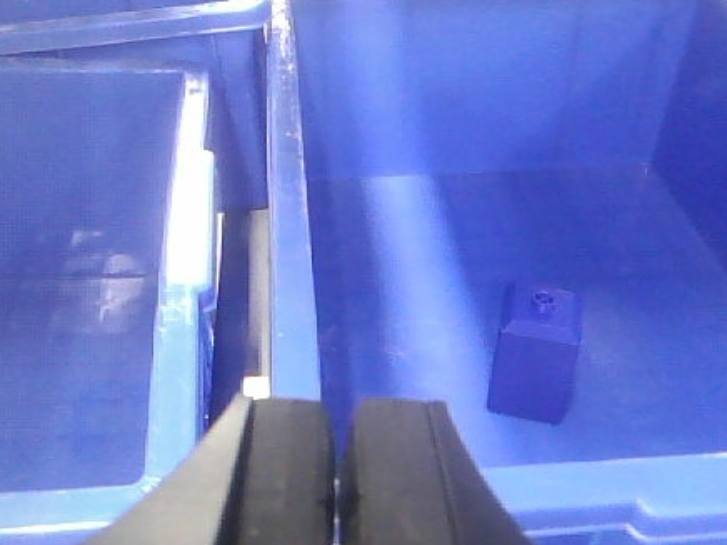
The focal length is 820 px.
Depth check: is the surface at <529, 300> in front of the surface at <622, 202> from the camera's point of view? Yes.
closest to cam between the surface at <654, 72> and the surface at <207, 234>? The surface at <207, 234> is nearer.
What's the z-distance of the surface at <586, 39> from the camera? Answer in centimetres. Maybe 66.5 cm.
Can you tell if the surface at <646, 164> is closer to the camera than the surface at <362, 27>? No.
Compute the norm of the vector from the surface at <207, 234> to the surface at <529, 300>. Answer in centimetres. ~19.8 cm
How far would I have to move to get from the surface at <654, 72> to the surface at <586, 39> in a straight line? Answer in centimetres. 6.9 cm
